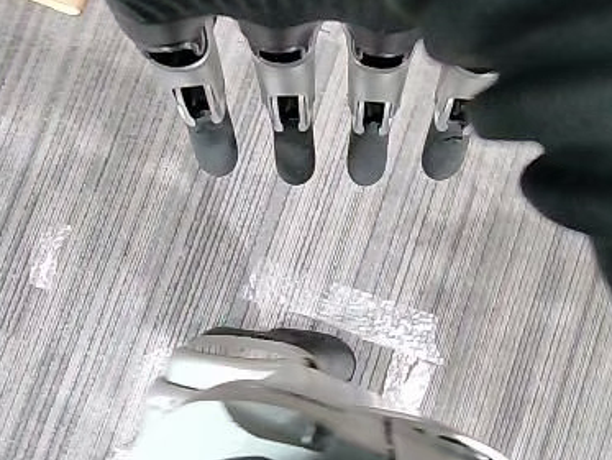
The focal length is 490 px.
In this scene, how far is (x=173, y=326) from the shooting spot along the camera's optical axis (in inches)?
23.06

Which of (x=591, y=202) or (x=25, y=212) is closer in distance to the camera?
(x=591, y=202)

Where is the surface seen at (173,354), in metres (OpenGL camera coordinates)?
(-0.153, -0.146, -0.582)

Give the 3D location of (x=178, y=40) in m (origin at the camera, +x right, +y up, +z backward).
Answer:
(-0.027, 0.041, -0.112)

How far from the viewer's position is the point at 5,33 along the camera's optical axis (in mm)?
609

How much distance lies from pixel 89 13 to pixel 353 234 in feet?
1.324

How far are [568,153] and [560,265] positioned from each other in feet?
2.084

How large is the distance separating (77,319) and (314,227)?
29.1cm

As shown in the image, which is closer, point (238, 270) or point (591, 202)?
point (591, 202)

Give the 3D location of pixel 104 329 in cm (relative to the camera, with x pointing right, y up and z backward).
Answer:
(-23.1, -11.6, -58.4)

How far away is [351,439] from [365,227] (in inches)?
19.18

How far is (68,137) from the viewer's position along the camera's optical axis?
0.600 meters

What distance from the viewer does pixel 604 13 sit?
41 millimetres

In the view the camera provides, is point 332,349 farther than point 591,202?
Yes

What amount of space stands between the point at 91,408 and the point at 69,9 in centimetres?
46.4

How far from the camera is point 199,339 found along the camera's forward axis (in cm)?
58.5

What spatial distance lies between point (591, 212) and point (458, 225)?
0.578 m

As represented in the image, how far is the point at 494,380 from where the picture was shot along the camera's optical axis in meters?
0.593

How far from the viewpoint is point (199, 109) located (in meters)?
0.153

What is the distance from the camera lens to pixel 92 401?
57.7 centimetres

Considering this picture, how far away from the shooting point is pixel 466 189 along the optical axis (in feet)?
2.003
